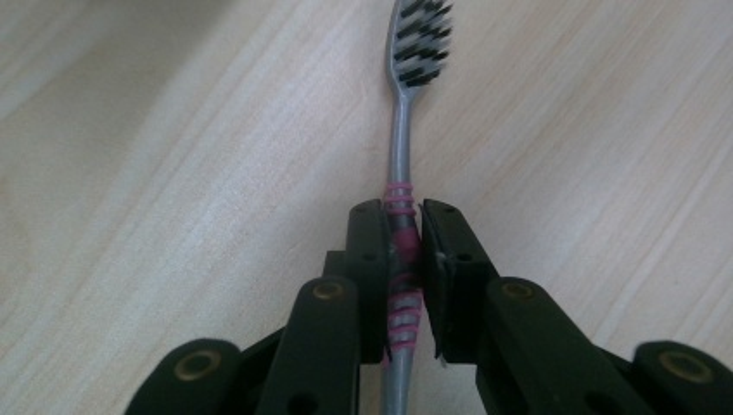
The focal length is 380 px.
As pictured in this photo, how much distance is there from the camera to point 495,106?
0.119 metres

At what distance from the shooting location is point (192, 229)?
0.366ft

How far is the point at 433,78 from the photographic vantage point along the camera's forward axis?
115 mm

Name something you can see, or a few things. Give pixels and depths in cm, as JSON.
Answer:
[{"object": "toothbrush", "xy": [401, 147], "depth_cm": 11.4}]

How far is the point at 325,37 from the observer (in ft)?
0.375

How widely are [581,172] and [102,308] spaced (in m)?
0.154

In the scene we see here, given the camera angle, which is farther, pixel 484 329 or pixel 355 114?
pixel 355 114

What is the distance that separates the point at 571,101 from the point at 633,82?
23 mm

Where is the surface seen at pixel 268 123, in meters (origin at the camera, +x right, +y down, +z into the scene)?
(-0.030, -0.025, 0.113)

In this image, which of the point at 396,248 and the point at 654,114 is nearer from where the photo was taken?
the point at 396,248

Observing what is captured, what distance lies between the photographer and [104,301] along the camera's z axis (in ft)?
0.358

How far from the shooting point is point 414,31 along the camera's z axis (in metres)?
0.109

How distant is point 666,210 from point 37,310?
0.199 meters

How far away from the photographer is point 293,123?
0.374 ft

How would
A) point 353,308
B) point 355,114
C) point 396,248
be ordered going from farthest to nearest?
1. point 355,114
2. point 396,248
3. point 353,308

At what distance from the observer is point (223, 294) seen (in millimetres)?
113

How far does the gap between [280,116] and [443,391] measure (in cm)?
10.0

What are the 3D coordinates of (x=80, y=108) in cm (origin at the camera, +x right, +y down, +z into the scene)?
(-8.3, -2.9, 10.8)
